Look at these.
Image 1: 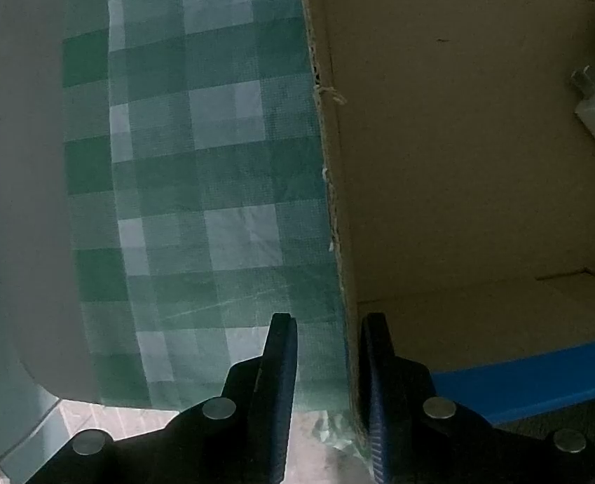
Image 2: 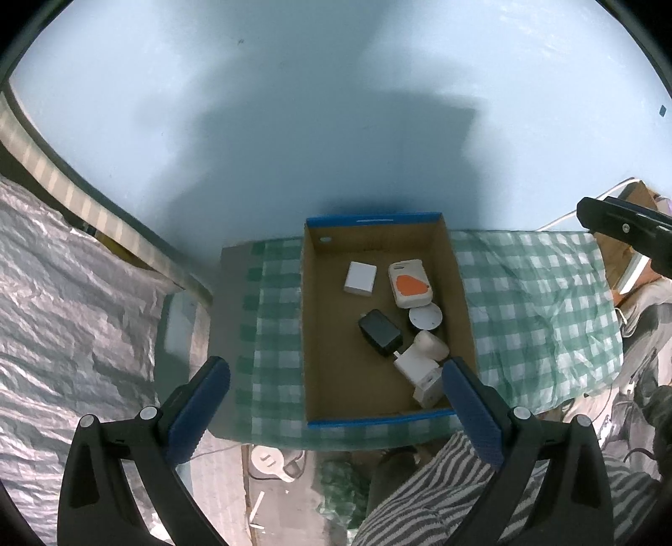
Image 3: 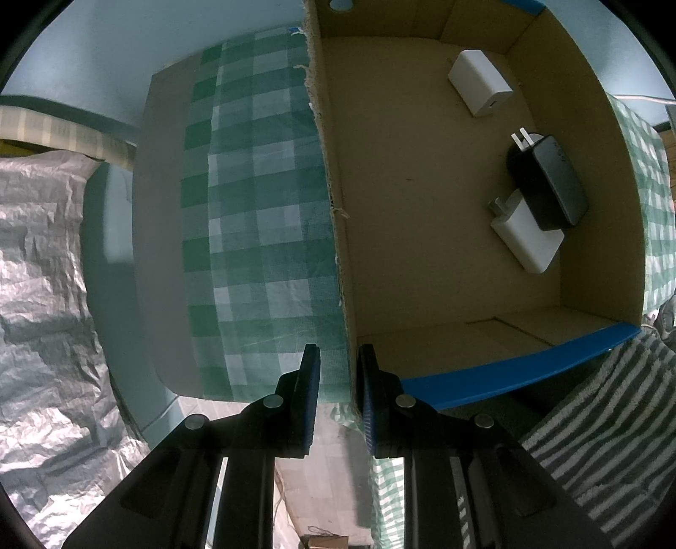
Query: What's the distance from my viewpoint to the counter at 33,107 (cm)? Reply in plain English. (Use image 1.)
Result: Seen from the camera, the counter at 33,107 lies at a depth of 21 centimeters.
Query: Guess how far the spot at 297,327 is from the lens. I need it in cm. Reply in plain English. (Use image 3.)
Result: Measured from the camera, the spot at 297,327 is 21 centimeters away.
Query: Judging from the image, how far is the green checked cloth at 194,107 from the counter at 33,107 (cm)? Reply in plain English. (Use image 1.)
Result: distance from the green checked cloth at 194,107 to the counter at 33,107 is roughly 10 centimeters
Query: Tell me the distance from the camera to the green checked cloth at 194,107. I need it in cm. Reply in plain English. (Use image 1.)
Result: The green checked cloth at 194,107 lies at roughly 20 centimeters from the camera.
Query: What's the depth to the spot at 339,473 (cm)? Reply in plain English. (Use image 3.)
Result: The spot at 339,473 is at a depth of 98 centimeters.
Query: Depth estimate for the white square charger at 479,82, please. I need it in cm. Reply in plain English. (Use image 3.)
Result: Looking through the camera, the white square charger at 479,82 is about 14 centimeters away.
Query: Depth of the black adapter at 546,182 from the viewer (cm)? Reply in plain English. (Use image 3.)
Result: The camera depth at the black adapter at 546,182 is 13 centimeters.
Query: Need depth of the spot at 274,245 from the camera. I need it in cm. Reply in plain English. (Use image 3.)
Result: From where the picture was taken, the spot at 274,245 is about 20 centimeters away.
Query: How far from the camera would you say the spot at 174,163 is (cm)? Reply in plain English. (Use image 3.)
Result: As far as I can tell, the spot at 174,163 is 20 centimeters from the camera.
